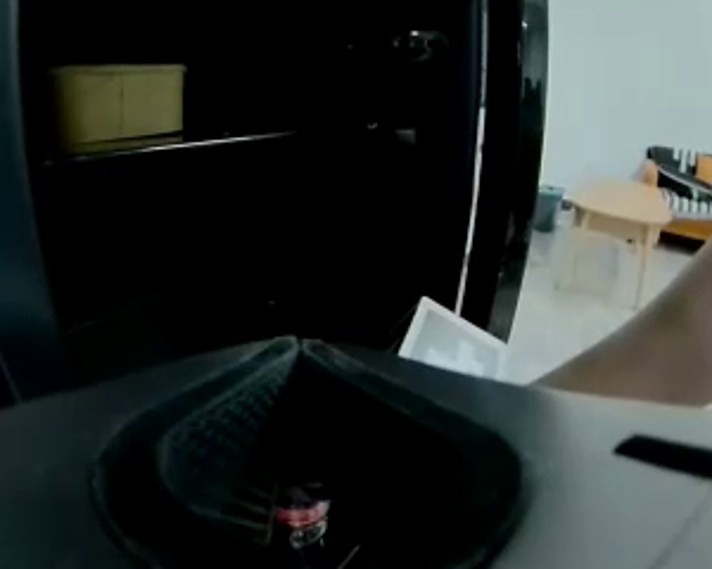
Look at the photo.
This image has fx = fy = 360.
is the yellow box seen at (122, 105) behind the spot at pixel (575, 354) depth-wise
no

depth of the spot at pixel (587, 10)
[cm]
about 215.7 cm

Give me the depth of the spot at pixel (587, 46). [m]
about 2.303 m

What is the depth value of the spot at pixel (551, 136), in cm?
about 279.5 cm

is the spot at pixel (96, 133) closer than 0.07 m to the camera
no

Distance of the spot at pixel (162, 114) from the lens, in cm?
about 19.2 cm

